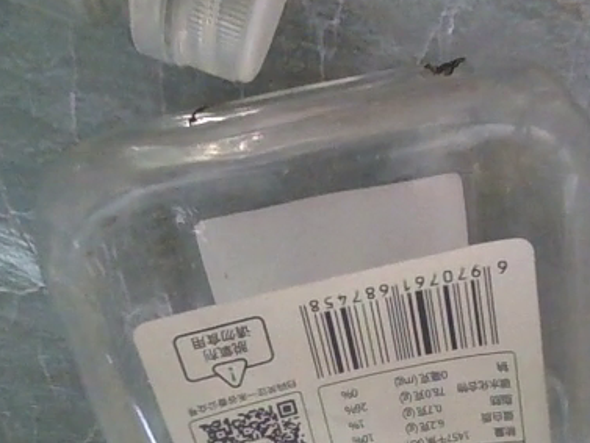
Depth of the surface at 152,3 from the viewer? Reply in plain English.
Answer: The z-distance from the camera to the surface at 152,3 is 0.089 metres.
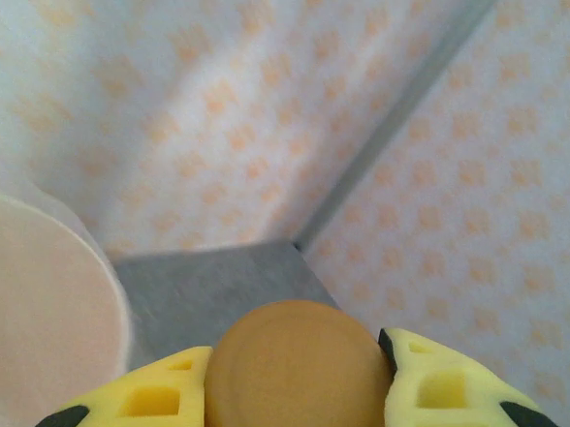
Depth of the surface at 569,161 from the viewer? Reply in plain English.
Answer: The z-distance from the camera to the surface at 569,161 is 0.616 metres.
